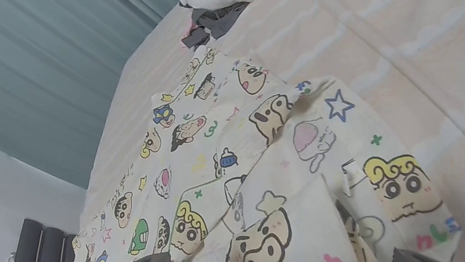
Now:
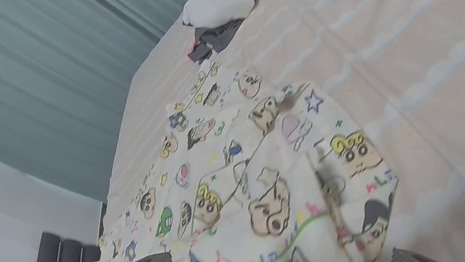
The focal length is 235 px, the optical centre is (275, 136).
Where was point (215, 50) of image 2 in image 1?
[213, 35]
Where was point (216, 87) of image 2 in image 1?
[211, 77]
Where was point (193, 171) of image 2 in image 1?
[175, 180]
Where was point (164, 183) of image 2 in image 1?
[142, 189]
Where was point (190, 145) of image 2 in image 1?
[175, 146]
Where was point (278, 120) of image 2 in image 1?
[288, 127]
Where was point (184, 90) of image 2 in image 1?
[174, 79]
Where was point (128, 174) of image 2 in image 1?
[108, 170]
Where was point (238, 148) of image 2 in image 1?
[233, 158]
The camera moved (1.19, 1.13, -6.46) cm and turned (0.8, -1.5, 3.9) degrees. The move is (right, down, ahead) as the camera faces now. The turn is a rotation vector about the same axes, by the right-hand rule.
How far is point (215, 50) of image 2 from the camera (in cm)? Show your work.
In image 1: (213, 35)
Lens distortion: too large to triangulate
Estimated depth ~ 49.5 cm
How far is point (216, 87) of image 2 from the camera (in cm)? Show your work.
In image 1: (211, 77)
Lens distortion: small
With the camera's turn undone = (211, 77) rotated by (-0.8, 1.5, -3.9) degrees = (214, 85)
Shift in x = 214 - 216 = -2 px, too small to triangulate
Estimated depth ~ 38.4 cm
